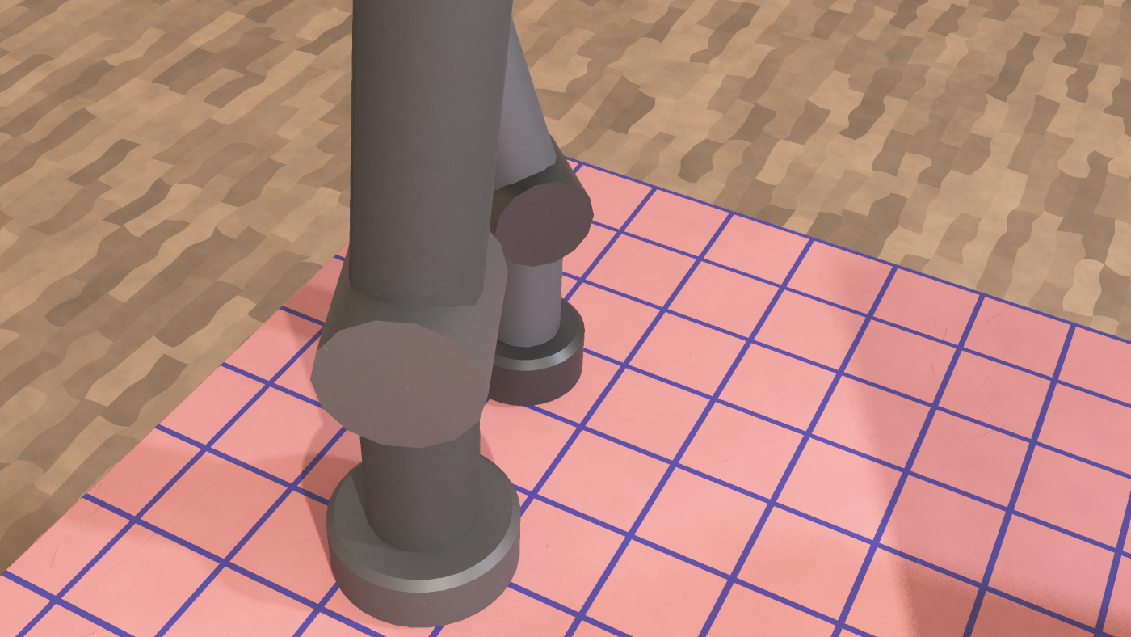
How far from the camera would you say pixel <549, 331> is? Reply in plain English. Estimated at 28.6 inches.
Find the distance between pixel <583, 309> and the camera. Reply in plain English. Pixel <583, 309> sits about 31.6 inches away.
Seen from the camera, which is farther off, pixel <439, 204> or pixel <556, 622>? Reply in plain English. I'd go with pixel <556, 622>.
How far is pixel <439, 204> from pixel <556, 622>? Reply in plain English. My estimate is 9.5 inches.
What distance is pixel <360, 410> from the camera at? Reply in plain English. About 21.3 inches.
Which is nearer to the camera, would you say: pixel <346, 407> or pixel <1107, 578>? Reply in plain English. pixel <346, 407>
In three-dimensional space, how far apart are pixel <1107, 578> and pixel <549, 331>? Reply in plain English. Around 12.2 inches.
